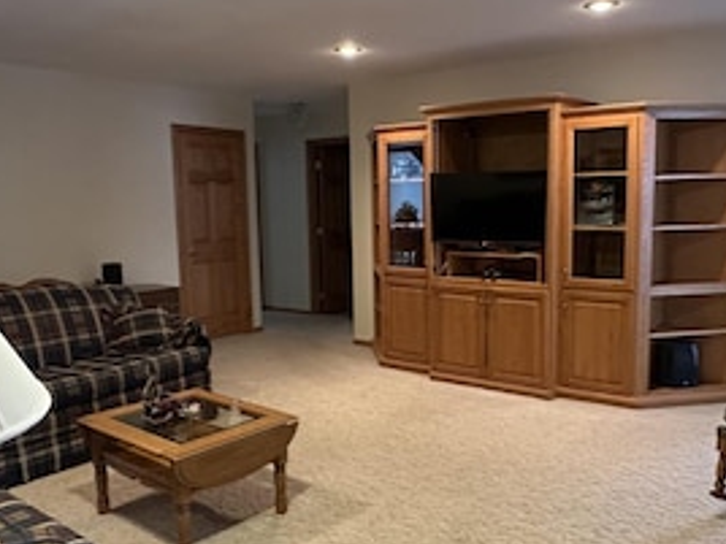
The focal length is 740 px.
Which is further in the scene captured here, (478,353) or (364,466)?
(478,353)

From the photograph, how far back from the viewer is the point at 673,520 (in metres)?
3.01

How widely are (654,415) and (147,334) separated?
10.4 ft

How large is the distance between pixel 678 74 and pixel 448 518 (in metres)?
3.42

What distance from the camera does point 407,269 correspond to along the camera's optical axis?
565 cm

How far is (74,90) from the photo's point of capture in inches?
235

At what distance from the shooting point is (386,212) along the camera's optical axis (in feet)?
19.0

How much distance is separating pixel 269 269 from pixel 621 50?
492cm

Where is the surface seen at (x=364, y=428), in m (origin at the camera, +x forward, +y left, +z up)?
(4.33, -0.02, -0.93)

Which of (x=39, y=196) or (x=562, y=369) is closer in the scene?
(x=562, y=369)

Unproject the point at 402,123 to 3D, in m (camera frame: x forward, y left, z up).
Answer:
(6.15, -0.35, 1.23)

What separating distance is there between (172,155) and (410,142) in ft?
7.73

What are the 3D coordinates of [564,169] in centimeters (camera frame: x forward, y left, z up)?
(477, -133, 67)

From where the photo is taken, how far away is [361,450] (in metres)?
3.96

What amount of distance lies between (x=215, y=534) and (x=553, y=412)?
2.38 m

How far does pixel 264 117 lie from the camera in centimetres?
856

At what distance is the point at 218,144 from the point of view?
23.3 feet

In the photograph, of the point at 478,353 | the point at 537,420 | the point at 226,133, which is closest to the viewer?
the point at 537,420

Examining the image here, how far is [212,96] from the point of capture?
698 cm

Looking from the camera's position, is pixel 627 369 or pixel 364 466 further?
pixel 627 369

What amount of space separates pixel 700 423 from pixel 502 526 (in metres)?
1.89

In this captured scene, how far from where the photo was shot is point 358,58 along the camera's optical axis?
546 centimetres

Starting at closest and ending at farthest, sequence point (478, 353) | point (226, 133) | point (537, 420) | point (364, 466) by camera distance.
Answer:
point (364, 466), point (537, 420), point (478, 353), point (226, 133)
